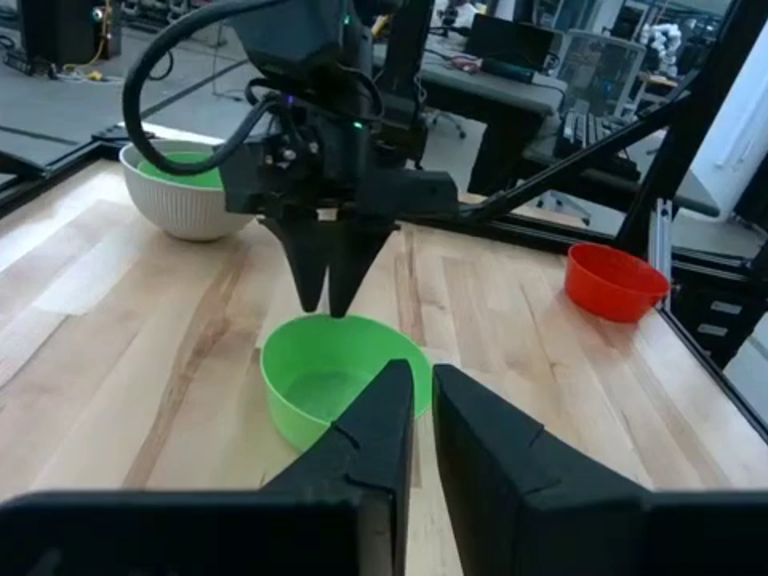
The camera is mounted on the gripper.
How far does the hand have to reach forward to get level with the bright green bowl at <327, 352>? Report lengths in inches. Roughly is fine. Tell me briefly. That'd be 10 inches.
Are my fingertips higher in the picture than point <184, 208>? No.
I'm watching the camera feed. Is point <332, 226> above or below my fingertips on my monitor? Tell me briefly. Point <332, 226> appears above the fingertips in the image.
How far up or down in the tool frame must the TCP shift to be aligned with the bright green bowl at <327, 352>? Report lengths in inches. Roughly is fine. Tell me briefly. Go 5 inches down.
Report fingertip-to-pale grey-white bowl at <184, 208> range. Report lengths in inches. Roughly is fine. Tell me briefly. approx 17 inches
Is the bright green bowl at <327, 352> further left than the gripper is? yes
